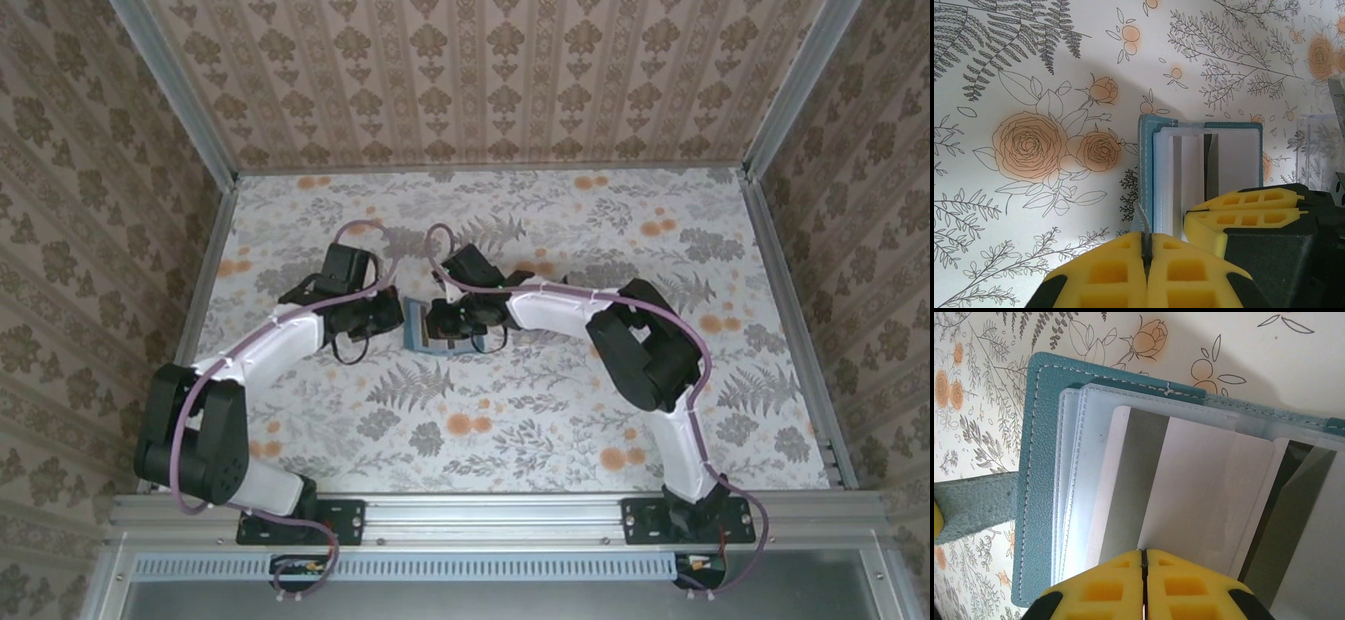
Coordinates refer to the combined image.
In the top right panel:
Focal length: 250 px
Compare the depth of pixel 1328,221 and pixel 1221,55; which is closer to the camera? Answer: Pixel 1328,221 is in front.
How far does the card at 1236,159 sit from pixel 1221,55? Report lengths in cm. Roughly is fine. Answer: 9 centimetres or so.
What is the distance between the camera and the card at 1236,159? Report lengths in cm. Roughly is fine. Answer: Somewhere near 20 centimetres.
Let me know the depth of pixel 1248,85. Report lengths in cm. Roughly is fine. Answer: 22 centimetres.
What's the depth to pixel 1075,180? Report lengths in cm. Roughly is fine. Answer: I'd estimate 16 centimetres.
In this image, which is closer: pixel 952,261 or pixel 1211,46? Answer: Pixel 952,261 is the nearer one.
